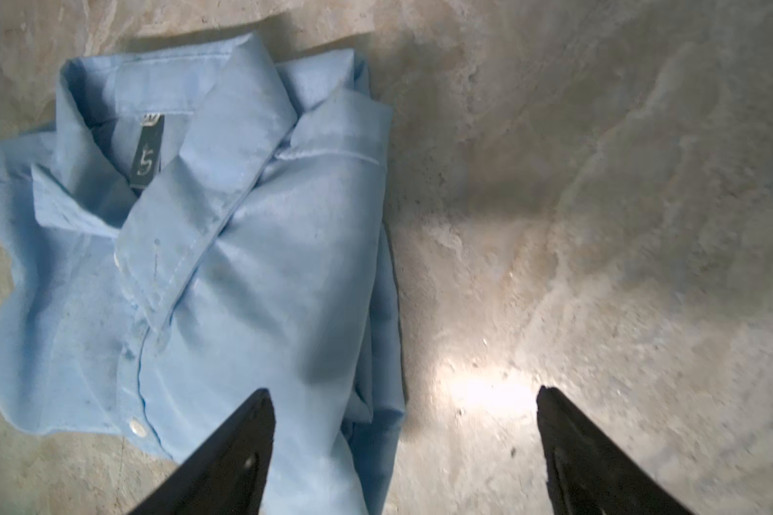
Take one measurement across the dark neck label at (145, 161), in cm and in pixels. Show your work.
Physical size ≈ 3.9 cm
Edge pixels: (139, 189), (158, 114)
Size in the image = √((158 - 139)² + (189 - 114)²) = 77 px
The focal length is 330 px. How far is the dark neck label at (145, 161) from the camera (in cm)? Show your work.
Distance from the camera = focal length · physical size / size in the image = 330 · 3.9 / 77 = 16.7 cm
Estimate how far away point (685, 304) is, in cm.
12.0
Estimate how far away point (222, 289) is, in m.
0.129
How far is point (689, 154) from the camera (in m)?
0.116
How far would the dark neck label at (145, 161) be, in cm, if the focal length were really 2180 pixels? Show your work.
Distance from the camera = focal length · physical size / size in the image = 2180 · 3.9 / 77 = 110.4 cm
